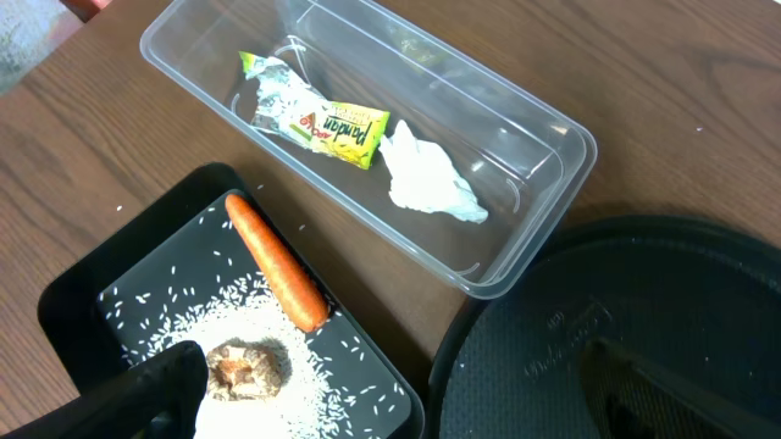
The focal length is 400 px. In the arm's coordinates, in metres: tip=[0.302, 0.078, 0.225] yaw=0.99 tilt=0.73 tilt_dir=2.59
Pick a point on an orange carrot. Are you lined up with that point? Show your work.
Orange carrot: pixel (297, 293)
Spot straight below the gripper: (398, 338)
Gap right in the image ≈ -0.078 m
Gap up in the image ≈ 0.034 m
Image right, in the arm's axes = (cos(yaw), sin(yaw)) = (cos(0.99), sin(0.99)) = (0.549, 0.836)
Image up, in the arm's axes = (-sin(yaw), cos(yaw)) = (-0.836, 0.549)
Move = gap right × image right + gap up × image up = -0.078 × (0.549, 0.836) + 0.034 × (-0.836, 0.549) = (-0.071, -0.047) m
New position = tip + move = (0.302, 0.078) + (-0.071, -0.047) = (0.231, 0.031) m
Length of the move = √((-0.071)² + (-0.047)²) = 0.085 m
Lined up (within 0.02 m)? 0.085 ≥ 0.02, so no
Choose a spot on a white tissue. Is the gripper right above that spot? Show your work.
White tissue: pixel (430, 189)
Spot straight below the gripper: (398, 338)
Gap right in the image ≈ 0.024 m
Gap up in the image ≈ 0.114 m
Image right, in the arm's axes = (cos(yaw), sin(yaw)) = (cos(0.99), sin(0.99)) = (0.549, 0.836)
Image up, in the arm's axes = (-sin(yaw), cos(yaw)) = (-0.836, 0.549)
Move = gap right × image right + gap up × image up = 0.024 × (0.549, 0.836) + 0.114 × (-0.836, 0.549) = (-0.082, 0.083) m
New position = tip + move = (0.302, 0.078) + (-0.082, 0.083) = (0.220, 0.161) m
Length of the move = √((-0.082)² + 0.083²) = 0.117 m
Lined up (within 0.02 m)? 0.117 ≥ 0.02, so no
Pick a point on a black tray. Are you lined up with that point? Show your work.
Black tray: pixel (166, 237)
Spot straight below the gripper: (398, 338)
Gap right in the image ≈ -0.204 m
Gap up in the image ≈ 0.083 m
Image right, in the arm's axes = (cos(yaw), sin(yaw)) = (cos(0.99), sin(0.99)) = (0.549, 0.836)
Image up, in the arm's axes = (-sin(yaw), cos(yaw)) = (-0.836, 0.549)
Move = gap right × image right + gap up × image up = -0.204 × (0.549, 0.836) + 0.083 × (-0.836, 0.549) = (-0.181, -0.125) m
New position = tip + move = (0.302, 0.078) + (-0.181, -0.125) = (0.121, -0.047) m
Length of the move = √((-0.181)² + (-0.125)²) = 0.220 m
Lined up (within 0.02 m)? 0.220 ≥ 0.02, so no
